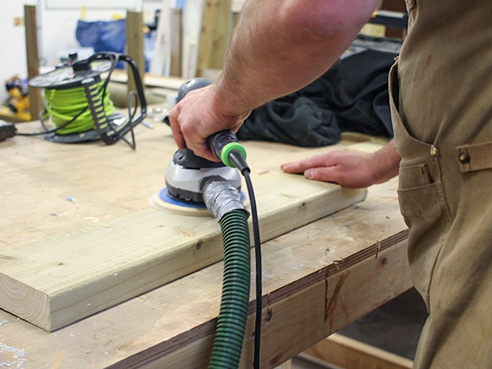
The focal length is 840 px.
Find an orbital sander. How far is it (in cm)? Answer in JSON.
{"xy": [198, 168], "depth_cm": 135.7}
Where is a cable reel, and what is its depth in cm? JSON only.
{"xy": [88, 101], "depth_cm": 180.8}
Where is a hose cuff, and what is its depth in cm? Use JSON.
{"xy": [220, 197], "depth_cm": 126.7}
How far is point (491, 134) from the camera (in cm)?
108.8
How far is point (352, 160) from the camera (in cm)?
152.3
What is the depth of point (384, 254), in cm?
138.4
